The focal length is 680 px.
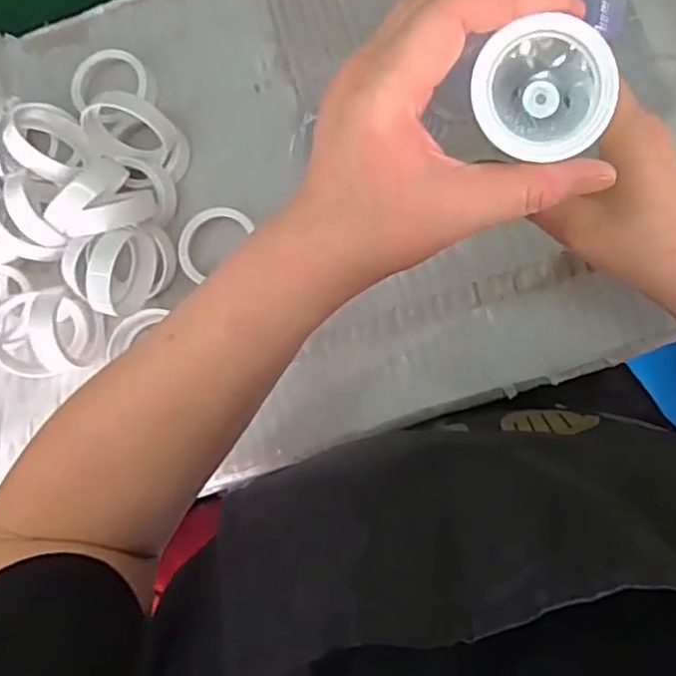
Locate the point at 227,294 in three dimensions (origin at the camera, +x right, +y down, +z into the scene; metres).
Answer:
(-0.044, -0.020, 0.294)

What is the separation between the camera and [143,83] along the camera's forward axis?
0.47 metres

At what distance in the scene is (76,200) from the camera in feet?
1.33

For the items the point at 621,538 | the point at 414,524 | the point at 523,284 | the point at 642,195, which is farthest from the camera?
the point at 523,284

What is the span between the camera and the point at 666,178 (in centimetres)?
28.8

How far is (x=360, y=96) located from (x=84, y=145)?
296 millimetres

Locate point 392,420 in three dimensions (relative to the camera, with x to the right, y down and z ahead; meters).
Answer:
(0.036, 0.049, 0.417)

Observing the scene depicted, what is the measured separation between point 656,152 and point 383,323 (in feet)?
0.64

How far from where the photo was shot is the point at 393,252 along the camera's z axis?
25.6 cm

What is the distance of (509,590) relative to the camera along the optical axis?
201 mm

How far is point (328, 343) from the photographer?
430mm

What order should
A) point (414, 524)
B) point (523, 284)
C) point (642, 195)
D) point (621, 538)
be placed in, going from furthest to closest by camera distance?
point (523, 284) > point (642, 195) > point (414, 524) > point (621, 538)

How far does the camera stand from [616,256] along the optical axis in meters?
0.31

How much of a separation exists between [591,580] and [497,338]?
0.23 meters

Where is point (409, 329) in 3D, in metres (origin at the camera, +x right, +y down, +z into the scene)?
(0.047, -0.007, 0.418)

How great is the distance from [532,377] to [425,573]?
0.21 m

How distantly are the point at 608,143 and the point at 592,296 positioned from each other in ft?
0.41

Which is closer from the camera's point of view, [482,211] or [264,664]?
[264,664]

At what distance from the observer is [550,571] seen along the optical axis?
0.20 metres

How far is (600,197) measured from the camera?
298 mm

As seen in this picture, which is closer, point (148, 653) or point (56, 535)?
point (148, 653)

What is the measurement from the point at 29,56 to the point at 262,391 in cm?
33.2
